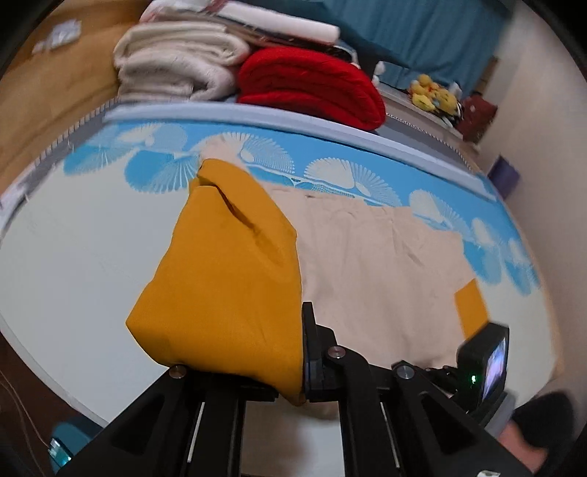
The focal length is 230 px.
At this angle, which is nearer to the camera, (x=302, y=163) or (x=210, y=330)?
(x=210, y=330)

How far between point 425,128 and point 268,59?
3.593 ft

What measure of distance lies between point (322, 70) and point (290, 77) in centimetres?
11.1

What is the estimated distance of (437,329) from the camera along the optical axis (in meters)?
0.309

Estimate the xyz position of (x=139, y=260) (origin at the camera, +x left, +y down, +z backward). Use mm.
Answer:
(234, 18, -289)

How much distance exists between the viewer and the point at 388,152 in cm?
69.6

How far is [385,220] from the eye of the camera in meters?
0.427

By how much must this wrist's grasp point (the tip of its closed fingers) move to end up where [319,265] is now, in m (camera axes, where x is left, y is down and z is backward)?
(-0.041, -0.010, -0.201)

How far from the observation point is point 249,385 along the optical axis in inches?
2.67

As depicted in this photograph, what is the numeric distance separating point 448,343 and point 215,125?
791mm

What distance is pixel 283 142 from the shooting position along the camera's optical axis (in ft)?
1.914

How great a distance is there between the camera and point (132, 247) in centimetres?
29.8

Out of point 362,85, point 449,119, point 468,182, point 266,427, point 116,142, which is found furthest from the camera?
point 449,119

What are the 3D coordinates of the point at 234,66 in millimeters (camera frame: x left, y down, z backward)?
(210, -669, -601)

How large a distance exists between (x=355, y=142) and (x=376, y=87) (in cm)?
77.6

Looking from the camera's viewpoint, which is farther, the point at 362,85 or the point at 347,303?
the point at 362,85

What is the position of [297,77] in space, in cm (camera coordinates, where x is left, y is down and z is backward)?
(-1.8, -57.7, -59.7)

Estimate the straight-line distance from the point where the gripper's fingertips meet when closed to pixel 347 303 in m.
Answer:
0.198

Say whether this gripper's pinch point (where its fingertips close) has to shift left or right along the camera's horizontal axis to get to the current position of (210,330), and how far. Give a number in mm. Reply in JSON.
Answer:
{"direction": "left", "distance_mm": 27}

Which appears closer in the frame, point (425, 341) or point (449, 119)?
point (425, 341)

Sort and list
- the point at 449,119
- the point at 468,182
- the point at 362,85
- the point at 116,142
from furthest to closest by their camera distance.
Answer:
the point at 449,119 → the point at 468,182 → the point at 362,85 → the point at 116,142

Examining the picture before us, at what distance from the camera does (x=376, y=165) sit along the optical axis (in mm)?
633

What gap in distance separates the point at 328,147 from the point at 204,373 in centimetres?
67.4

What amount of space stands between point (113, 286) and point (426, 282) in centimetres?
52.2

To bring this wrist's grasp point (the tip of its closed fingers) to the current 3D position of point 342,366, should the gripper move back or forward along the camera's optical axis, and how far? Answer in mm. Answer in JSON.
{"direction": "back", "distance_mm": 59}

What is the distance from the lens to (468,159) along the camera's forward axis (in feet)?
3.492

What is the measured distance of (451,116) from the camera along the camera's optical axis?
105.4 centimetres
